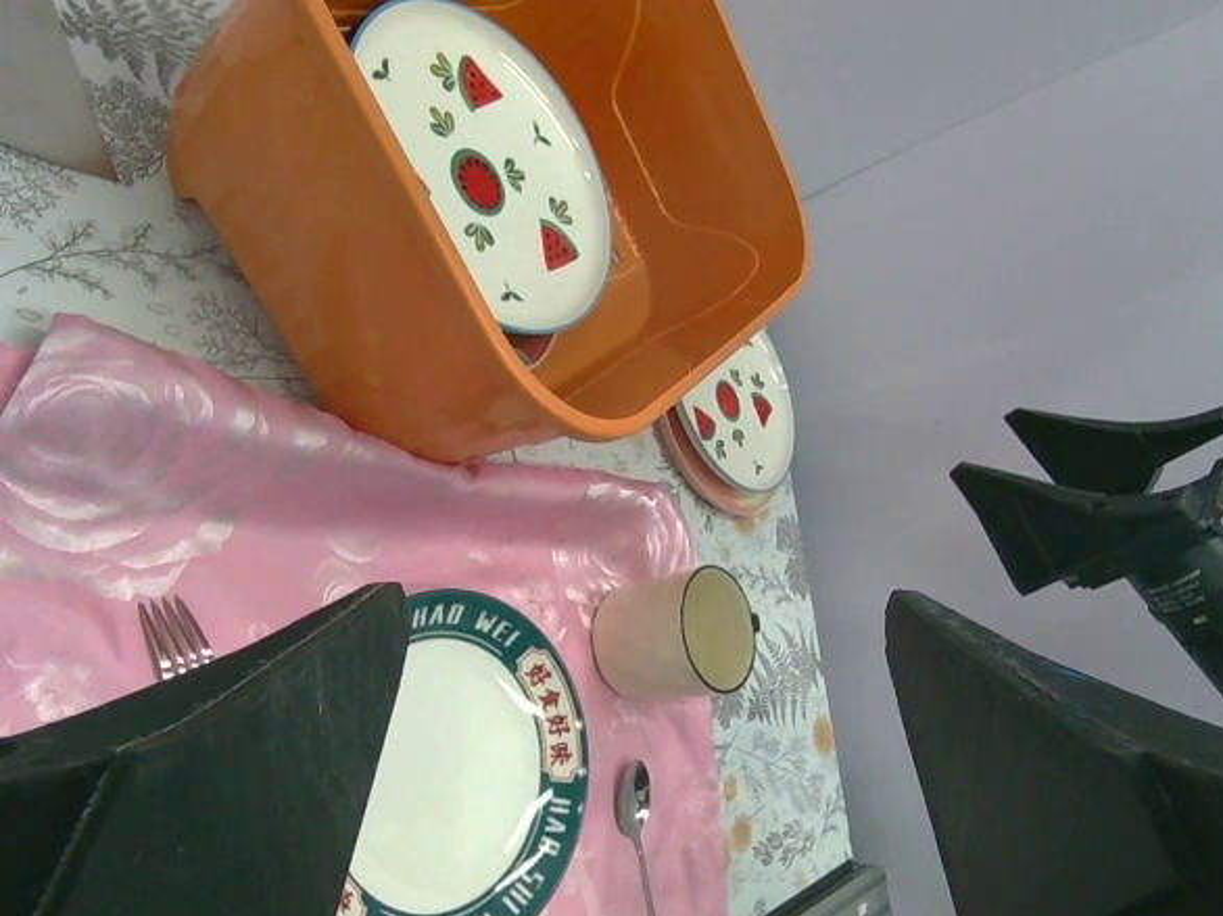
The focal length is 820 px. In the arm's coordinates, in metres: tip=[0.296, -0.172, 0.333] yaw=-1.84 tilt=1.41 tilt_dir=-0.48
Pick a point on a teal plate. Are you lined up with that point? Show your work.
Teal plate: at (481, 791)
Where the gripper would land if lowered straight down: (42, 747)
Error right in the image ≈ 0.221 m
Error up in the image ≈ 0.002 m
Image right, in the arm's axes = (cos(yaw), sin(yaw)) = (cos(-1.84), sin(-1.84)) = (-0.266, -0.964)
Image up, in the arm's axes = (-sin(yaw), cos(yaw)) = (0.964, -0.266)
Move = error right * image right + error up * image up = 0.221 * (-0.266, -0.964) + 0.002 * (0.964, -0.266) = (-0.057, -0.214) m
Goal = tip + move = (0.296, -0.172) + (-0.057, -0.214) = (0.239, -0.386) m
Length of the move = sqrt((-0.057)^2 + (-0.214)^2) = 0.221 m
Lined up (within 0.02 m)? 0.221 >= 0.02, so no
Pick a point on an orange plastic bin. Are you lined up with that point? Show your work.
Orange plastic bin: at (284, 151)
Where the gripper would land if lowered straight down: (42, 747)
Error right in the image ≈ -0.011 m, ignoring height (the point only appears right of the landing spot because of the viewpoint)
Error up in the image ≈ 0.237 m
Image right, in the arm's axes = (cos(yaw), sin(yaw)) = (cos(-1.84), sin(-1.84)) = (-0.266, -0.964)
Image up, in the arm's axes = (-sin(yaw), cos(yaw)) = (0.964, -0.266)
Move = error right * image right + error up * image up = -0.011 * (-0.266, -0.964) + 0.237 * (0.964, -0.266) = (0.231, -0.052) m
Goal = tip + move = (0.296, -0.172) + (0.231, -0.052) = (0.527, -0.224) m
Length of the move = sqrt(0.231^2 + (-0.052)^2) = 0.237 m
Lined up (within 0.02 m)? 0.237 >= 0.02, so no
